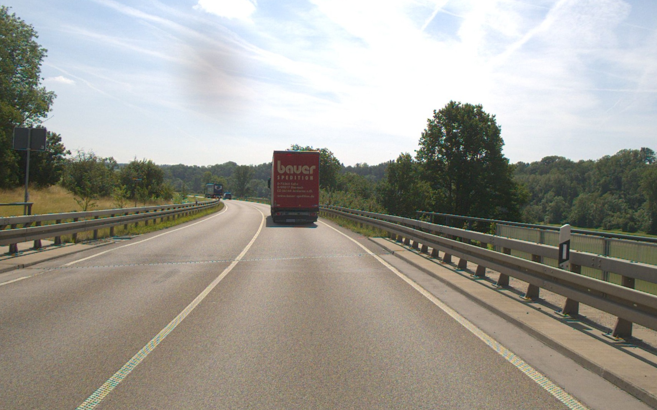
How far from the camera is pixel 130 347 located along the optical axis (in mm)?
6270

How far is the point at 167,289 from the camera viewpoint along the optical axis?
1020 centimetres

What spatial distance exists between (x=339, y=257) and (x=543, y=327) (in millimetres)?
9312

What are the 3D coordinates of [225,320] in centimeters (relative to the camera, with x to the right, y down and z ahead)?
(-129, 138, 777)

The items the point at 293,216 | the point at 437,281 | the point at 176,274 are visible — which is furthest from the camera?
the point at 293,216

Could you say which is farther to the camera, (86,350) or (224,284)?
(224,284)

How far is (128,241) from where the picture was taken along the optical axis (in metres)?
20.6

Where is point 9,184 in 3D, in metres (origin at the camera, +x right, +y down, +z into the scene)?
(-39.01, -2.38, 75.31)

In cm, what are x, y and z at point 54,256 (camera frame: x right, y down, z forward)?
(-648, 117, 1459)

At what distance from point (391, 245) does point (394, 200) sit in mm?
58210

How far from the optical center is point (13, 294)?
9664 millimetres

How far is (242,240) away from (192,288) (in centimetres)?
1142

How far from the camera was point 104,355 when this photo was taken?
5.91 m

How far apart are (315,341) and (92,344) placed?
2.31m

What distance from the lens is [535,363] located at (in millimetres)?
5823

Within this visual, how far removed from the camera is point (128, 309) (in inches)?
333

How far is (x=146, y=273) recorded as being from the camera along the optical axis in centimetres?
1245

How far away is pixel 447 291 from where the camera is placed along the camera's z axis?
10409 millimetres

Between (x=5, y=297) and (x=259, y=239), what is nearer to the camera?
(x=5, y=297)

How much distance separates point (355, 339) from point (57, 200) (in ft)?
241

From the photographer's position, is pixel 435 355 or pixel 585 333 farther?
pixel 585 333

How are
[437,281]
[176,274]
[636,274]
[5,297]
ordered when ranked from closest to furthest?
[636,274] < [5,297] < [437,281] < [176,274]

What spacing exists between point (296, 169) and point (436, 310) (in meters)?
25.2
